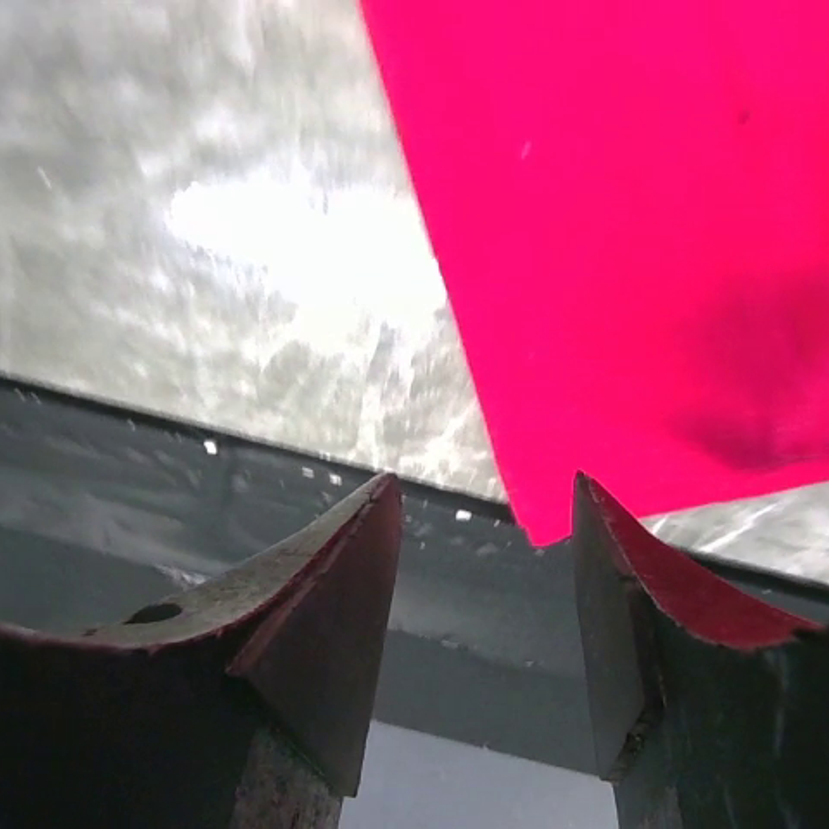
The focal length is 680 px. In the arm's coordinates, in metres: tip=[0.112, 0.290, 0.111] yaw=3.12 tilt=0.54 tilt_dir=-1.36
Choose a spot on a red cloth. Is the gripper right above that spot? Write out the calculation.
Red cloth: pixel (738, 232)
Spot straight below the gripper: (533, 370)
Error right in the image: about 0.064 m
Error up in the image: about 0.047 m
Image right, in the arm's axes = (cos(yaw), sin(yaw)) = (cos(3.12), sin(3.12)) = (-1.000, 0.022)
Image up, in the arm's axes = (-sin(yaw), cos(yaw)) = (-0.022, -1.000)
Move = error right * image right + error up * image up = 0.064 * (-1.000, 0.022) + 0.047 * (-0.022, -1.000) = (-0.065, -0.046) m
New position = tip + move = (0.112, 0.290) + (-0.065, -0.046) = (0.047, 0.244) m
Distance to move = sqrt((-0.065)^2 + (-0.046)^2) = 0.080 m
Lined up (within 0.02 m)? 0.080 >= 0.02, so no
